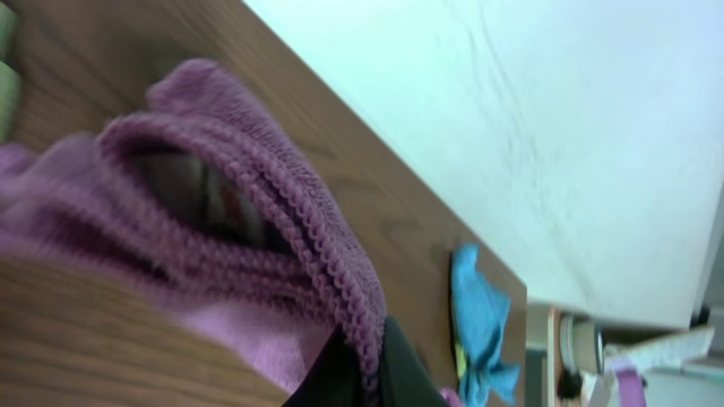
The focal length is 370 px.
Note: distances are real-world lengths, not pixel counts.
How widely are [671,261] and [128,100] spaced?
1.003m

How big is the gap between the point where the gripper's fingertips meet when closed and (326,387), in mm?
37

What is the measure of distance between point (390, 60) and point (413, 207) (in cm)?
22.0

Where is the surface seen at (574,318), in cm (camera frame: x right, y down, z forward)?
(72.9, 39.8, 127.2)

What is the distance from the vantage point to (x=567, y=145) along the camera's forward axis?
0.486 meters

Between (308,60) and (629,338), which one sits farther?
(629,338)

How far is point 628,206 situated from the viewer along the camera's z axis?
1.983ft

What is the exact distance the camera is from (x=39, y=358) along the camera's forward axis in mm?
194

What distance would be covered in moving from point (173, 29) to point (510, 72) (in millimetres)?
323

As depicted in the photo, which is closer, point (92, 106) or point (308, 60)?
point (92, 106)

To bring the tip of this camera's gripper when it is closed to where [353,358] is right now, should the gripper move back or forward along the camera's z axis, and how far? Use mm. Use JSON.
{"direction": "back", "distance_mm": 23}

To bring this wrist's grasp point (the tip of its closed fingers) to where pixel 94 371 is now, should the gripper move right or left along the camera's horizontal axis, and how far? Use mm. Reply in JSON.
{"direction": "left", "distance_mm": 158}

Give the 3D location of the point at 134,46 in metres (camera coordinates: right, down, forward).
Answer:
(-0.156, -0.106, 0.245)

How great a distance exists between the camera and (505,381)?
54.9 cm

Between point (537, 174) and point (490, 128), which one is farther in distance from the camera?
point (537, 174)

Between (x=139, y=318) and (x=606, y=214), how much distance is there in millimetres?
697

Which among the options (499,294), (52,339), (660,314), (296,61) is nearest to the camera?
(52,339)

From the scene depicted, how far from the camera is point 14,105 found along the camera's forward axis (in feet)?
0.638

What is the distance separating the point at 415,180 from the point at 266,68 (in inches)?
11.33

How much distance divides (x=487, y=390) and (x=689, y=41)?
1.661 ft

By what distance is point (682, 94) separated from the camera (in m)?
0.387

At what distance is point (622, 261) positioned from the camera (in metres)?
0.819

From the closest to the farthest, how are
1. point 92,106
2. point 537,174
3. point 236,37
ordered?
point 92,106
point 236,37
point 537,174

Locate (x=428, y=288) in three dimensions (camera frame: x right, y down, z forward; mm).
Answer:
(95, 128, 556)

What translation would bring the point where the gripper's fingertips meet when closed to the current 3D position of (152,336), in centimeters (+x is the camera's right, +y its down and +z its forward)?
(-13.9, 5.3, 14.4)

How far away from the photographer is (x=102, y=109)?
0.746ft

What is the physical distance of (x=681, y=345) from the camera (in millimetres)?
1265
